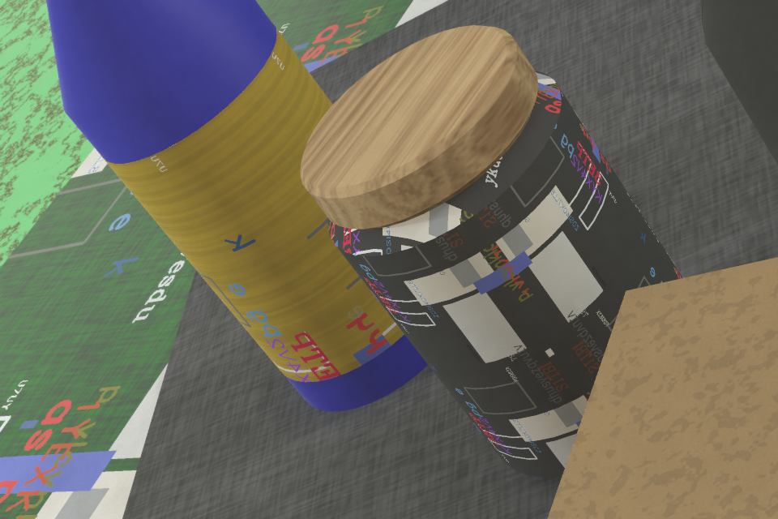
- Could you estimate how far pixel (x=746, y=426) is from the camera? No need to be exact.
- 38cm
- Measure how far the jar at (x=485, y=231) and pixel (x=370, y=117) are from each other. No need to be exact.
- 5cm
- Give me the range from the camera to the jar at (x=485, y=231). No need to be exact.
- 45cm
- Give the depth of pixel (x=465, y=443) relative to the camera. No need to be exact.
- 54cm
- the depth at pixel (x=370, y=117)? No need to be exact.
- 47cm
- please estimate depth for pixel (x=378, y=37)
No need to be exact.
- 82cm
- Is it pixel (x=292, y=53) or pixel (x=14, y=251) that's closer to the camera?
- pixel (x=292, y=53)
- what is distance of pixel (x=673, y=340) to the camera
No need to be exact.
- 42cm
